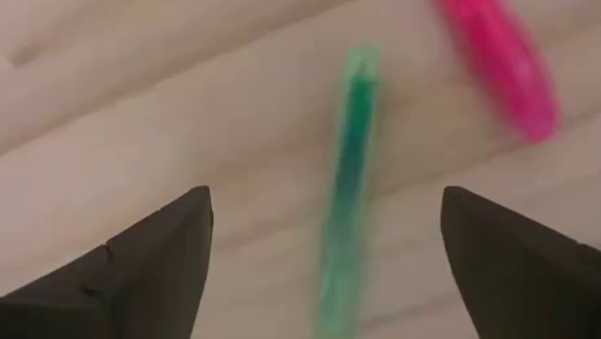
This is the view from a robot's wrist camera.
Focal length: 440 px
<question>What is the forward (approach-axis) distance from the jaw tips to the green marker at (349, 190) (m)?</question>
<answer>0.018 meters.</answer>
